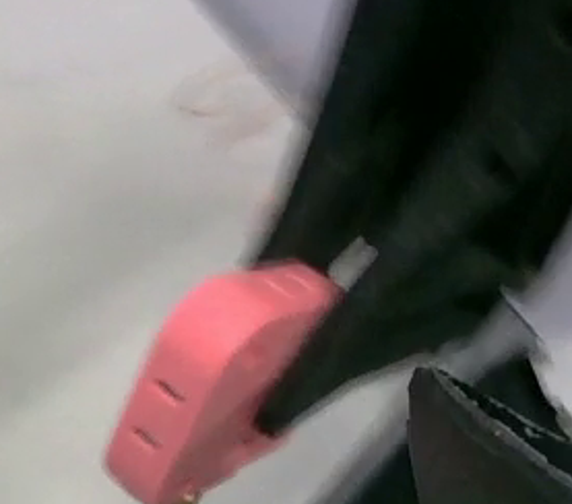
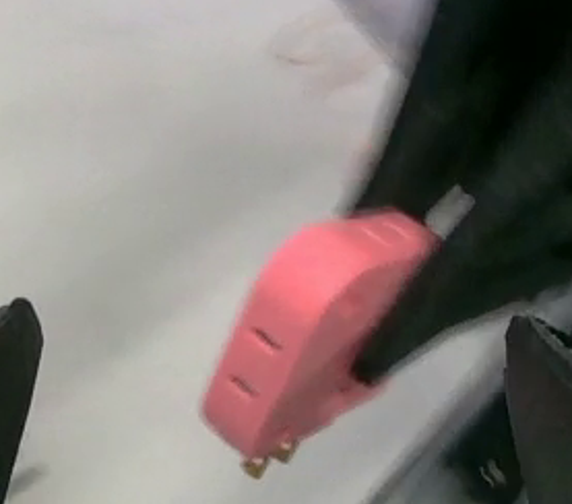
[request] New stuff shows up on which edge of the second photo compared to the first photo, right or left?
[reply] left
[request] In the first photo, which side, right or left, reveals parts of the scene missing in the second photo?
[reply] right
